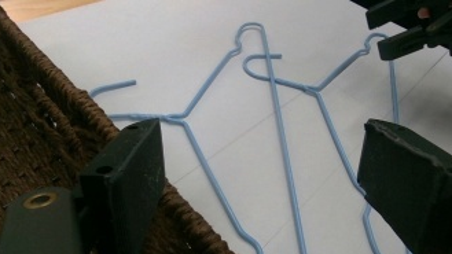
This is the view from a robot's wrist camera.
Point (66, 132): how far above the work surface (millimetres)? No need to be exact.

approx. 58 millimeters

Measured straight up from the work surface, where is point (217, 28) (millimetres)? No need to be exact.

approx. 0 millimeters

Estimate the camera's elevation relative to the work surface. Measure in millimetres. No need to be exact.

approx. 219 millimeters

